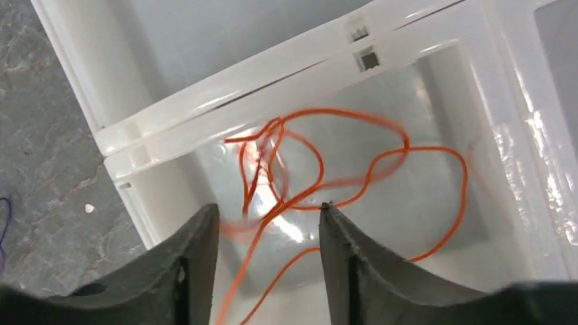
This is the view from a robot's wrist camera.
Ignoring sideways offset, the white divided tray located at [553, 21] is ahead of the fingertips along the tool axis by 76mm.
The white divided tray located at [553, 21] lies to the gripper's right.
